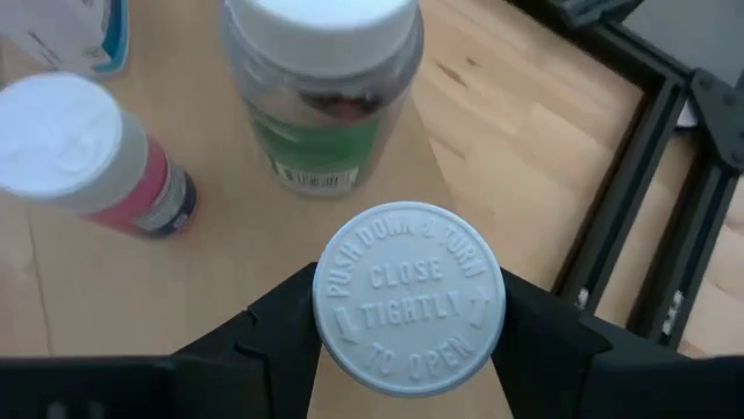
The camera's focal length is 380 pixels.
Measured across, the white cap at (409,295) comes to 4.3 cm.
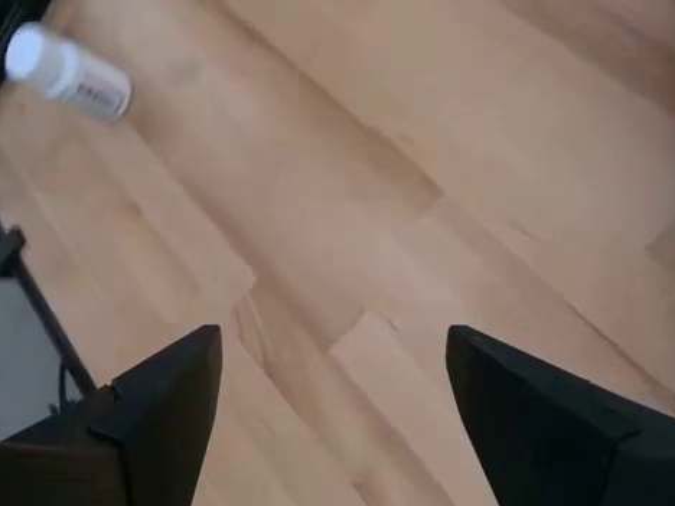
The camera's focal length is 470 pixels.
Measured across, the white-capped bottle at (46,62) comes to 4.8 cm.
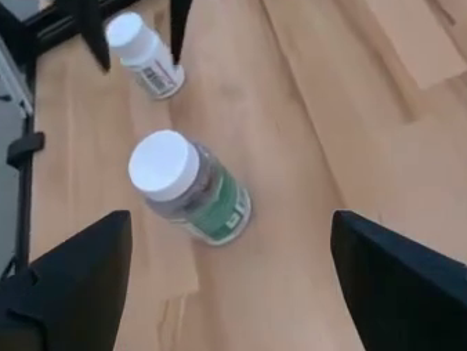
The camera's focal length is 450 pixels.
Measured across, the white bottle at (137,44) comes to 4.4 cm.
